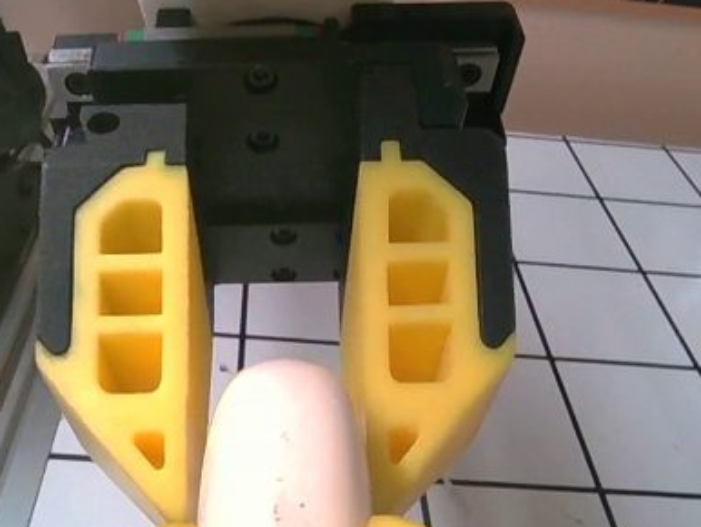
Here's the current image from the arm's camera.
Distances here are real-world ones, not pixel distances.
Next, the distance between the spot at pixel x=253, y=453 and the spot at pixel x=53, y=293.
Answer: Looks like 52 mm.
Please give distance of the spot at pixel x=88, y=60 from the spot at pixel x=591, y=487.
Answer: Straight line: 360 mm.
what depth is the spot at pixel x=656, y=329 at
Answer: Around 521 mm.
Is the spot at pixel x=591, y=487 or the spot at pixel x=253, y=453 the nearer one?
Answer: Closer: the spot at pixel x=253, y=453
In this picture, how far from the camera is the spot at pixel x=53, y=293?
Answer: I'd say 115 mm.
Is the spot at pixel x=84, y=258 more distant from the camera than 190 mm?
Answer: no
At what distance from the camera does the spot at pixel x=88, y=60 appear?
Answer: The camera is 138 mm from the spot at pixel x=88, y=60.
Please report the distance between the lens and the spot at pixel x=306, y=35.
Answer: Approximately 150 mm.
